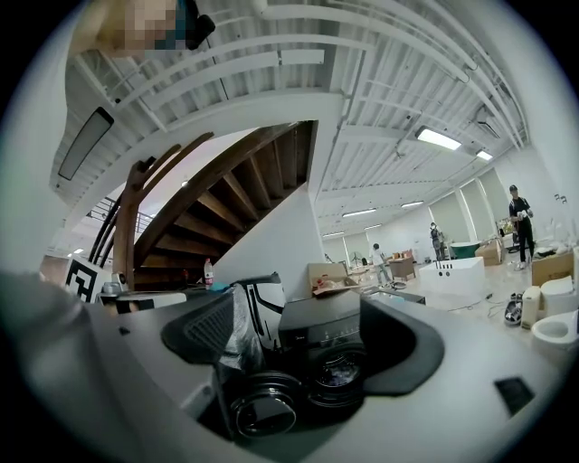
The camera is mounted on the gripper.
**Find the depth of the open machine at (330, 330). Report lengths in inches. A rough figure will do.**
23 in

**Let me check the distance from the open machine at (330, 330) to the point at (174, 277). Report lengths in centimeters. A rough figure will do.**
186 cm

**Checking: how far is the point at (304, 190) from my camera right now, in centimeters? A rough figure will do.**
235 cm

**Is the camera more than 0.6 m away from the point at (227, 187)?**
yep

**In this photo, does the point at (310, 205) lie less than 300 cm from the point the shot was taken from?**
yep

